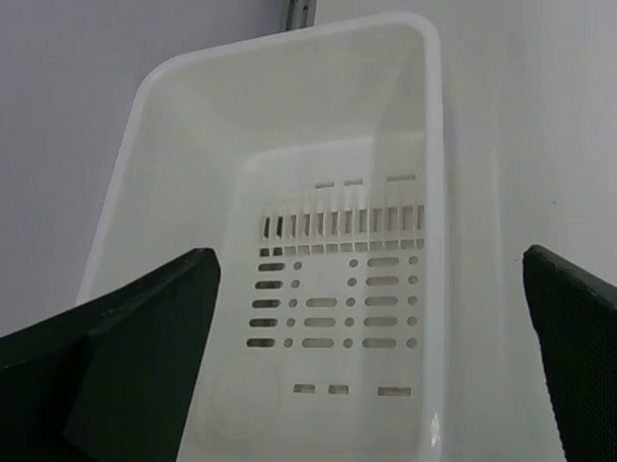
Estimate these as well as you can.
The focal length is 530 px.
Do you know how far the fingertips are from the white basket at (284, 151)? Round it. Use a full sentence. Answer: The Euclidean distance from the gripper fingertips to the white basket is 44 centimeters.
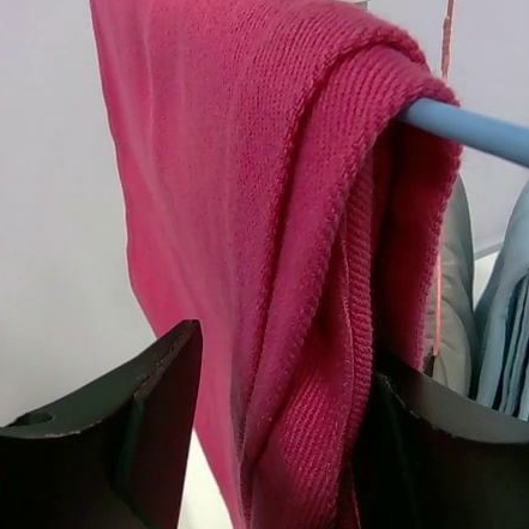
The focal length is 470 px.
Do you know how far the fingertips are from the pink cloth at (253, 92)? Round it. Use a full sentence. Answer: The Euclidean distance from the gripper fingertips to the pink cloth is 8 centimeters.
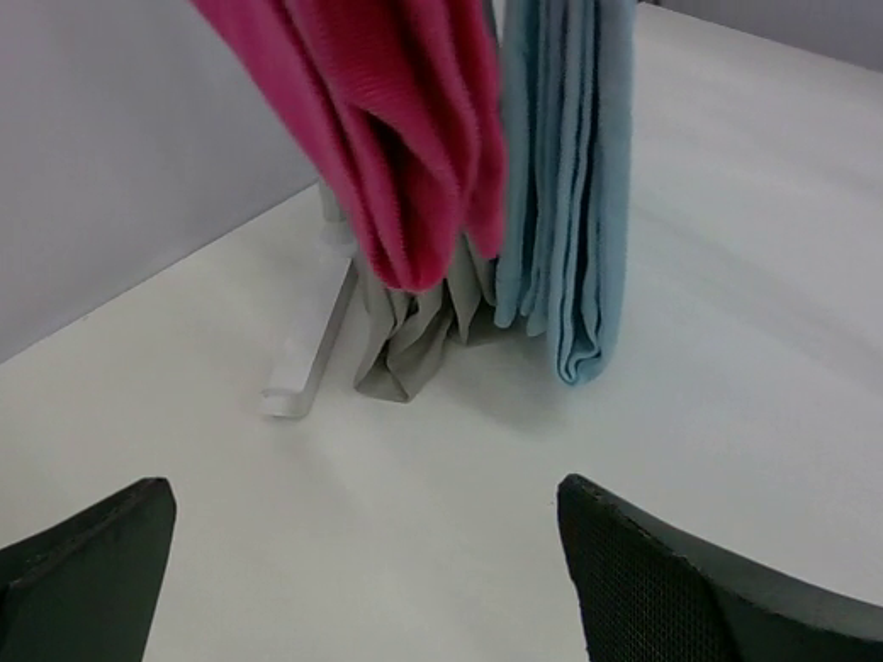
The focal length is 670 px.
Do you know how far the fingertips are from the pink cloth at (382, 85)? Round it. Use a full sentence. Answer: The Euclidean distance from the gripper fingertips to the pink cloth is 10 centimeters.
